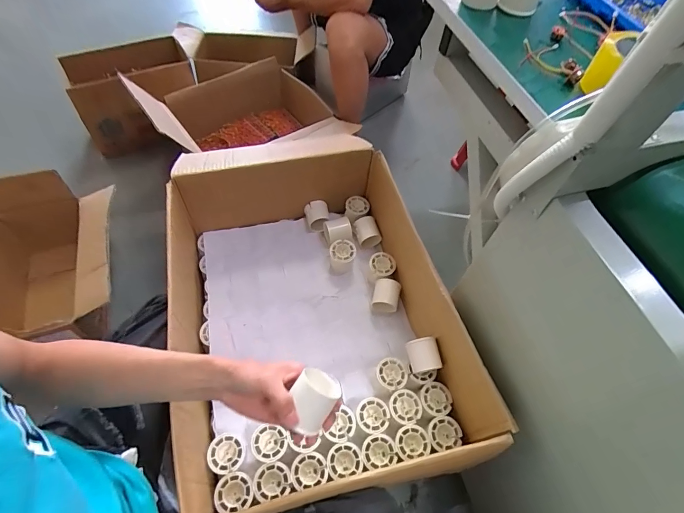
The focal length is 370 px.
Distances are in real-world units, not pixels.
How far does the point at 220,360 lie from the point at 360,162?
515mm

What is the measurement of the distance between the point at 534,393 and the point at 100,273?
988mm

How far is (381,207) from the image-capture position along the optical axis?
82.7cm

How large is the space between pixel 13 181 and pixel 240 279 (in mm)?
641

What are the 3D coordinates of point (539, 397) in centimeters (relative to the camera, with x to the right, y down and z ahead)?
(40.4, 28.8, 76.0)

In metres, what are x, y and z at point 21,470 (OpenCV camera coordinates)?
(-0.213, 0.142, 0.246)

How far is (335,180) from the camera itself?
2.695 ft

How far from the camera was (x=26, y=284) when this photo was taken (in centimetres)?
104.3

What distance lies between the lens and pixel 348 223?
0.84 meters

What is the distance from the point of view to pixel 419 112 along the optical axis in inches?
63.04

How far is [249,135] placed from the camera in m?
1.32

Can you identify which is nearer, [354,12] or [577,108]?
[577,108]

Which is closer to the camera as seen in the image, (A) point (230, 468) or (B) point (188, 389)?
(B) point (188, 389)

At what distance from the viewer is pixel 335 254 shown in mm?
781

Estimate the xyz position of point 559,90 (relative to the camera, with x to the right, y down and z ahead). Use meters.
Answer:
(0.262, -0.201, 0.448)

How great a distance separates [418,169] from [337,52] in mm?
494

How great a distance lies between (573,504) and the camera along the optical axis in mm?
688

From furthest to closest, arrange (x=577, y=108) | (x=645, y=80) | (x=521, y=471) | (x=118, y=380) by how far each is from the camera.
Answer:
(x=521, y=471) → (x=118, y=380) → (x=577, y=108) → (x=645, y=80)

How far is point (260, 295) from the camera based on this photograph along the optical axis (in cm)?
76.1

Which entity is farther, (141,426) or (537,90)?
(141,426)

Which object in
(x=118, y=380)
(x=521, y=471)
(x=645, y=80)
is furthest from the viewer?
(x=521, y=471)

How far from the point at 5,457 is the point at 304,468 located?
415mm

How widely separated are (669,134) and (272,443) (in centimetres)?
65.2
